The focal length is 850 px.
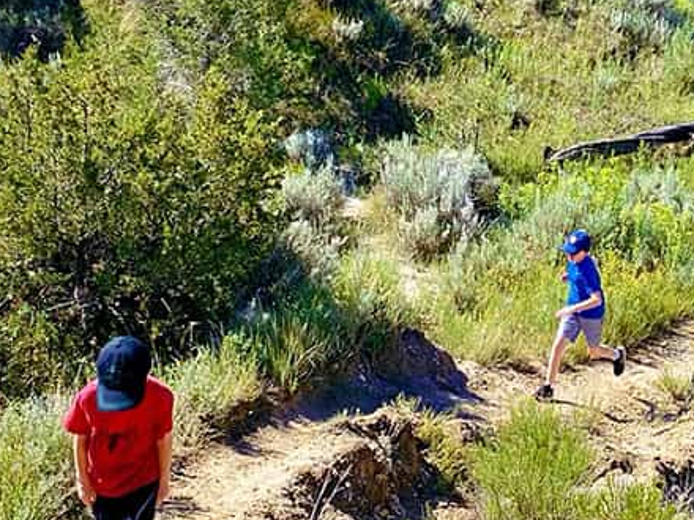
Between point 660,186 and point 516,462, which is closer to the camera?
point 516,462

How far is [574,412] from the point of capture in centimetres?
598

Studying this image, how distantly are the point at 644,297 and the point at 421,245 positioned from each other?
2.20 meters

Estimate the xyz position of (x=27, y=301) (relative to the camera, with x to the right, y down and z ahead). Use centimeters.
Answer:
(-212, 24, 647)

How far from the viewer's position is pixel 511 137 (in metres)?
10.2

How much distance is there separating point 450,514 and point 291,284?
2.36 m

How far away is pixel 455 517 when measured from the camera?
506 centimetres

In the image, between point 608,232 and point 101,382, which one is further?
point 608,232

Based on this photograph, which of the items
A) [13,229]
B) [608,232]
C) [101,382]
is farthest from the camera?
[608,232]

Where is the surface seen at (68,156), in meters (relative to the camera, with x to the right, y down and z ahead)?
(-1.83, -0.73, 6.20)

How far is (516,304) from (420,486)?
2435mm

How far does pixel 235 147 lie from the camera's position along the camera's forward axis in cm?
648

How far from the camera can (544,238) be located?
8.26 metres

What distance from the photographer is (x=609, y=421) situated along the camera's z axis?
234 inches

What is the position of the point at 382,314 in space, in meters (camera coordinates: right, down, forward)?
(0.29, 0.39, 6.60)

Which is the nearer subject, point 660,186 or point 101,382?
point 101,382

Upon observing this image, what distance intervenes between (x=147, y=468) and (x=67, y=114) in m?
3.03

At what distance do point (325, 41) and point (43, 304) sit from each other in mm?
6122

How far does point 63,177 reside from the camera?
20.3 ft

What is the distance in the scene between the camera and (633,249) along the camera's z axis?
26.7 ft

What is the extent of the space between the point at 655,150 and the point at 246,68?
4.98 m

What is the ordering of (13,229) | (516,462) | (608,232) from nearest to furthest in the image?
1. (516,462)
2. (13,229)
3. (608,232)

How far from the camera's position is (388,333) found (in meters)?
6.51
